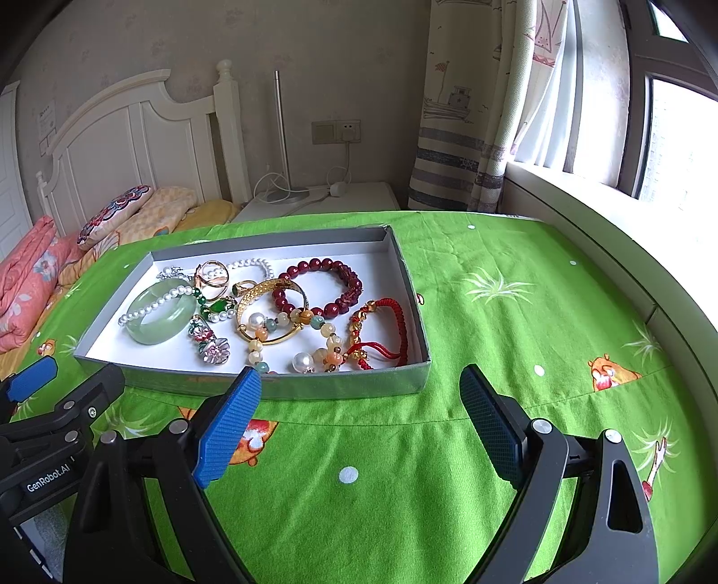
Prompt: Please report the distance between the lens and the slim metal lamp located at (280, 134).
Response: 78.2 cm or so.

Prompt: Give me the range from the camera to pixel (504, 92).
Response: It's 33.4 cm away.

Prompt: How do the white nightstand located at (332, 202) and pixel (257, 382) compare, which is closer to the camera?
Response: Should be pixel (257, 382).

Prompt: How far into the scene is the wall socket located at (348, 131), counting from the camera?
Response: That's 86.0 cm.

